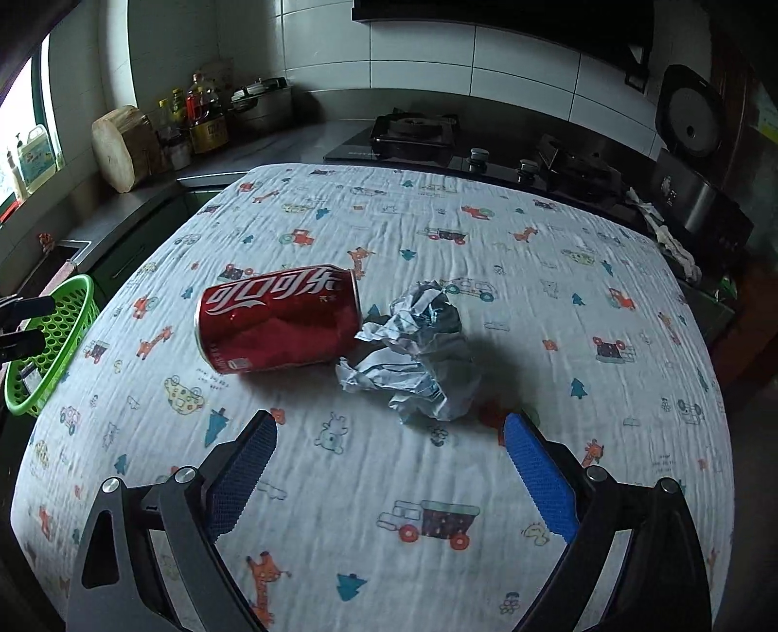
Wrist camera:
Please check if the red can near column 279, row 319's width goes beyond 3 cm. Yes
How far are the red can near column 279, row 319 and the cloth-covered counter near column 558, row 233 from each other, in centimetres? ~36 cm
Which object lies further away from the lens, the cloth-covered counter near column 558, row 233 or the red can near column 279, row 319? The cloth-covered counter
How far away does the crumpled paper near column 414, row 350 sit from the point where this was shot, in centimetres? ~14 cm
